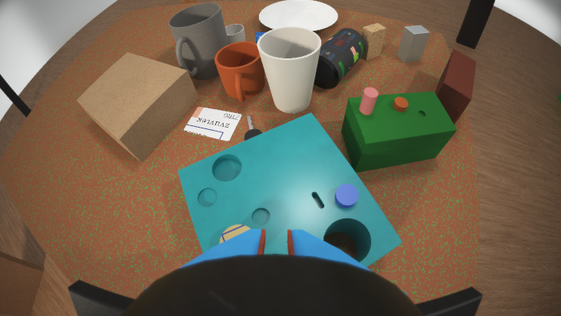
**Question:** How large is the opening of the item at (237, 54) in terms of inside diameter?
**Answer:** 7 centimeters

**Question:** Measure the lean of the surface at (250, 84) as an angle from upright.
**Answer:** 3°

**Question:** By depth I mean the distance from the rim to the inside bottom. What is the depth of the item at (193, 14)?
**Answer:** 11 centimeters

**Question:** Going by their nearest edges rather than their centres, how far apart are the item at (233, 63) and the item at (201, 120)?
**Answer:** 2 centimeters

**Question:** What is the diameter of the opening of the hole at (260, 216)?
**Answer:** 2 centimeters

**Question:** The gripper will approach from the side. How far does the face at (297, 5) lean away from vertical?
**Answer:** 61°

